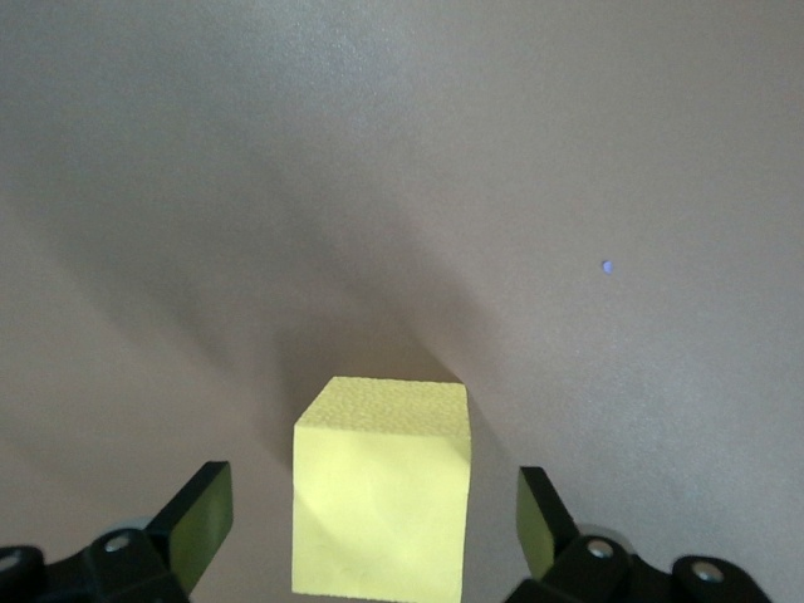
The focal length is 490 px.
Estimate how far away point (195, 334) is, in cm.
22.3
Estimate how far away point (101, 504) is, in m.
0.241
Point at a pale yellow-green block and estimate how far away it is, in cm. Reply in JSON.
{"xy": [381, 445], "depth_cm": 15.9}
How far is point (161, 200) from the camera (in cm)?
21.5
